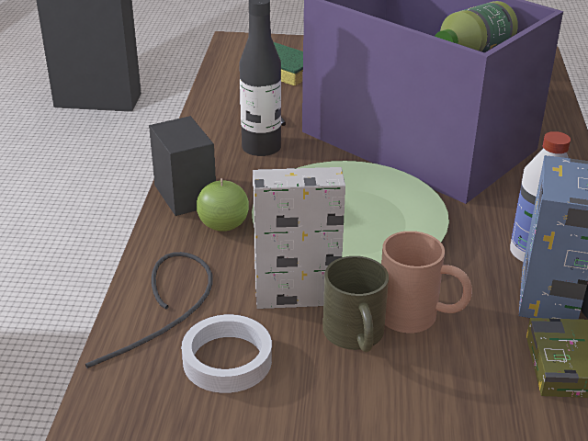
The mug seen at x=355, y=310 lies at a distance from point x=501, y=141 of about 0.41m.
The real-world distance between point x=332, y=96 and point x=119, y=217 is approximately 1.26m.
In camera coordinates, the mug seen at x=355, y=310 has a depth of 0.97m.
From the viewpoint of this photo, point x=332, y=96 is 1.32m away.
